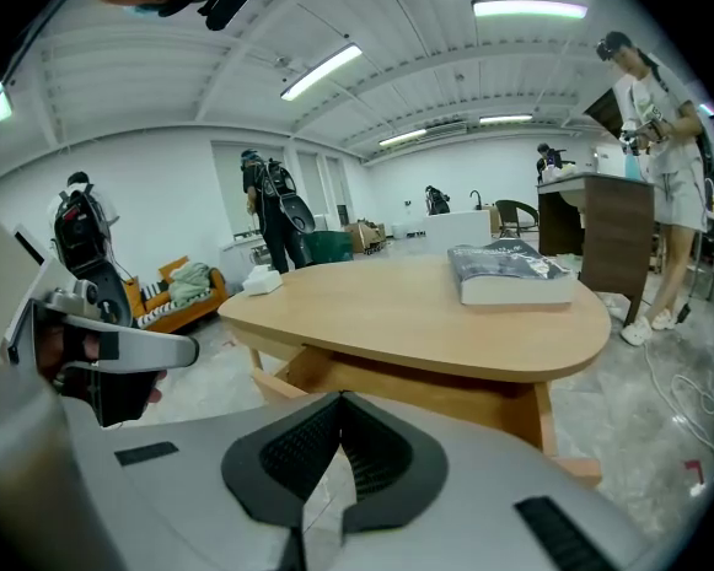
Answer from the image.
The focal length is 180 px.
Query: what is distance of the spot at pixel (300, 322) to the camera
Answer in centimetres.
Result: 31.0 centimetres
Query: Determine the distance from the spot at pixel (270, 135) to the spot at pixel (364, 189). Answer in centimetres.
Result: 307.7 centimetres
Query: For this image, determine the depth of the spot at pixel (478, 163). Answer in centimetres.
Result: 399.1 centimetres
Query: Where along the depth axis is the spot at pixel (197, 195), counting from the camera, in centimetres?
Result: 187.9 centimetres
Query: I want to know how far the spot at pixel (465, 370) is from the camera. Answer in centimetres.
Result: 15.7 centimetres
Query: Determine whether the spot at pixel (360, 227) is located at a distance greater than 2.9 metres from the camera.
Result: Yes
